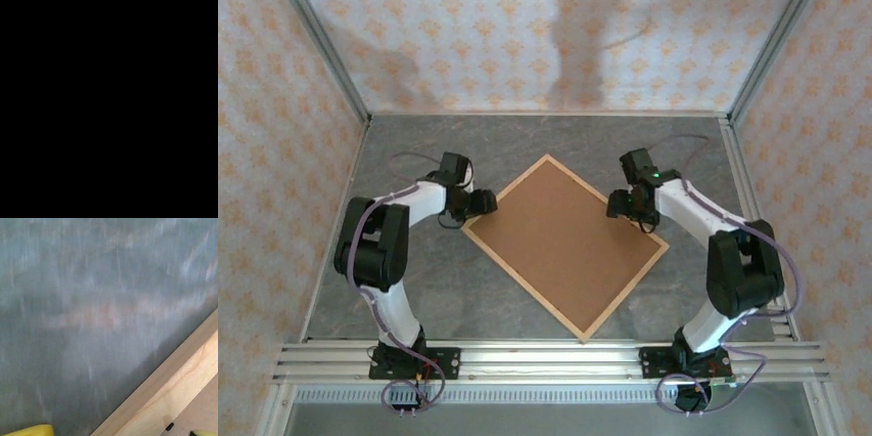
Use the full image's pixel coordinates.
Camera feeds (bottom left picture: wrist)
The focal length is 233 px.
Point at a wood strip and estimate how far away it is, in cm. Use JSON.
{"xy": [210, 350], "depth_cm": 10.2}
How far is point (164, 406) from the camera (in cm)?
9.7
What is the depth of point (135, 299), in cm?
10.0
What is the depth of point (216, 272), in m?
0.113
